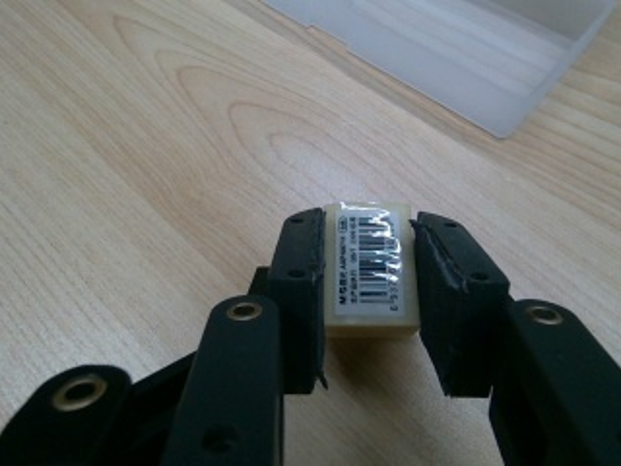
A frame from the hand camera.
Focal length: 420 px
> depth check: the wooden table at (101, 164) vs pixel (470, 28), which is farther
Pixel (470, 28)
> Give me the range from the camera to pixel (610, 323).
~11.2 centimetres
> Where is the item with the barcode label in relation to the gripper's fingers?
The item with the barcode label is between the two fingers of the gripper.
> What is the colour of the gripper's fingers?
The gripper's fingers are black.
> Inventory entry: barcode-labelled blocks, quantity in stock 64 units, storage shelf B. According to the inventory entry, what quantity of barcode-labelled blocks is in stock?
64 units
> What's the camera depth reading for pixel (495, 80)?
~15.9 centimetres
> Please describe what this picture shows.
A black robotic gripper holds a small pale block with a barcode label above a wood-grain surface, with a translucent plastic container nearby.
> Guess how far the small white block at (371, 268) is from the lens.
~9.3 centimetres
